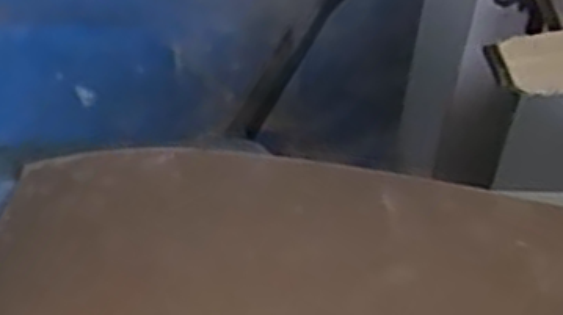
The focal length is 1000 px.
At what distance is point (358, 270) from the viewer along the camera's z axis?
1.536 ft

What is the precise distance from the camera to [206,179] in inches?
19.52

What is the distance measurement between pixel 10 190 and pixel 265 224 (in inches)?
5.12

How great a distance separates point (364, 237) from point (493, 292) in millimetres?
68

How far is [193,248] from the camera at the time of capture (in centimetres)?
45.0

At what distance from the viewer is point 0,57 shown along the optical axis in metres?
1.29

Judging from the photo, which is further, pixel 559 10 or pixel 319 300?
pixel 559 10

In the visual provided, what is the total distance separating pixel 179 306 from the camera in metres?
0.43

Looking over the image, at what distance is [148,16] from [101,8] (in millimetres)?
66

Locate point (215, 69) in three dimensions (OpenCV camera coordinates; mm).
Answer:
(-85, -114, 1305)

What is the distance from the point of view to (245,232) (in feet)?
1.53

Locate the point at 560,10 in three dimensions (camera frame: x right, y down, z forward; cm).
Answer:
(20.2, -10.7, 72.6)

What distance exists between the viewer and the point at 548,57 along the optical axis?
0.69m

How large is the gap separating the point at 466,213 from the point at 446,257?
1.43 inches

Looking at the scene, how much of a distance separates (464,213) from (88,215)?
0.20 metres

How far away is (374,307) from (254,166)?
10.1 cm

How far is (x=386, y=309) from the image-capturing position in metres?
0.46

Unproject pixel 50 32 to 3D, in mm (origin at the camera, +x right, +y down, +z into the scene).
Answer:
(-299, -163, 1309)

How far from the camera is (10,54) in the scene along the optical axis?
128.8cm
